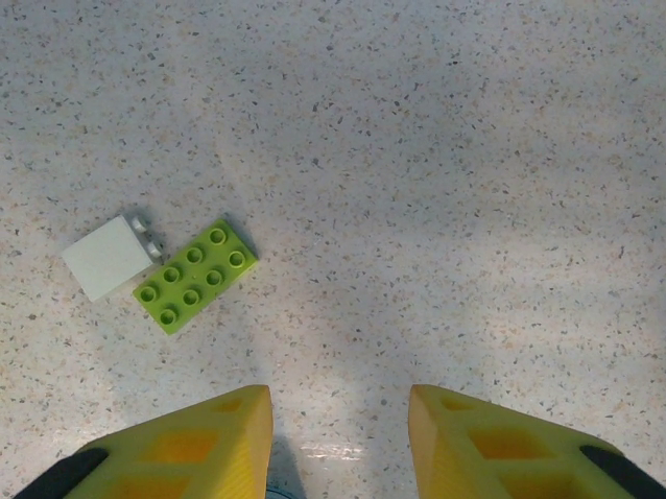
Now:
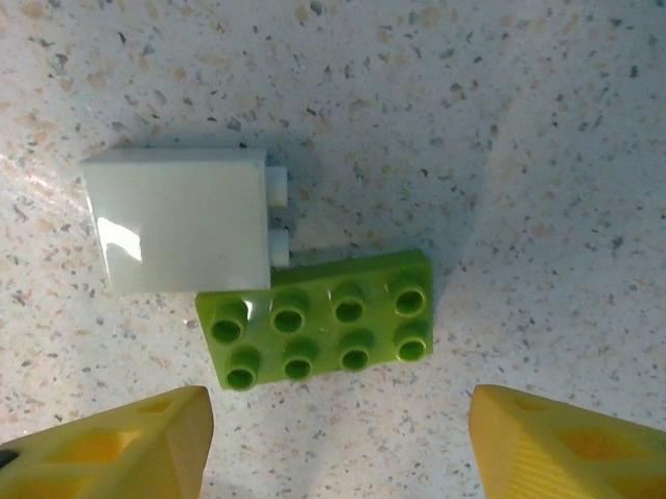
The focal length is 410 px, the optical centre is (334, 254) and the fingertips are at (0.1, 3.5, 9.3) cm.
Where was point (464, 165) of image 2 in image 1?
[215, 175]
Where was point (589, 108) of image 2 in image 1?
[248, 124]
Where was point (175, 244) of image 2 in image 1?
[104, 265]
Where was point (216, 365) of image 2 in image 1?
[155, 318]
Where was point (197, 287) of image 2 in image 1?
[122, 279]
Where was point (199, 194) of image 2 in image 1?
[104, 242]
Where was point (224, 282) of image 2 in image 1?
[131, 269]
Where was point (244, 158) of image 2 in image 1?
[115, 221]
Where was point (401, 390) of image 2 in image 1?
[273, 298]
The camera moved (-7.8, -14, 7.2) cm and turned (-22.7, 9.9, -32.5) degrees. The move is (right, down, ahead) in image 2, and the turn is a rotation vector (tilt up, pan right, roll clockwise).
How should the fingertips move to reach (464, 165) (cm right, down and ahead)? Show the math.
Match in image 1: (215, 175)
Lens distortion: small
Without the rotation = (215, 175) rotated by (22.7, -9.9, 32.5) degrees = (235, -118)
Parallax in y = -118 - 165 = -283 px
Pixels from centre = -118 - 254 = -372 px
Depth = (focal length * move down - pixels from centre * move ahead) / parallax = (410 * (-14) - (-372) * 7.2) / (-283) = (-5740 - (-2678.4)) / (-283) = -3061.6 / (-283) = 10.8 cm
Right of the camera = (x - centre x) * depth / focal length = (464 - 334) * 10.8 / 410 = 3.4 cm
Down from the camera = (y - centre y) * depth / focal length = (165 - 254) * 10.8 / 410 = -2.3 cm
Offset = (right, down, depth) - fingertips = (3.4, -2.3, 10.8) - (0.1, 3.5, 9.3) = (3.3, -5.8, 1.5) cm
Between the fingers? no
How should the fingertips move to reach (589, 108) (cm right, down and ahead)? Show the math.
Match in image 1: (248, 124)
Lens distortion: small
Without the rotation = (248, 124) rotated by (22.7, -9.9, 32.5) degrees = (307, -157)
Parallax in x = 307 - 589 = -282 px
Pixels from centre = 307 - 334 = -27 px
Depth = (focal length * move right - pixels from centre * move ahead) / parallax = (410 * (-7.8) - (-27) * 7.2) / (-282) = (-3198 - (-194.4)) / (-282) = -3003.6 / (-282) = 10.7 cm
Right of the camera = (x - centre x) * depth / focal length = (589 - 334) * 10.7 / 410 = 6.7 cm
Down from the camera = (y - centre y) * depth / focal length = (108 - 254) * 10.7 / 410 = -3.8 cm
Offset = (right, down, depth) - fingertips = (6.7, -3.8, 10.7) - (0.1, 3.5, 9.3) = (6.6, -7.3, 1.4) cm
Between the fingers? no
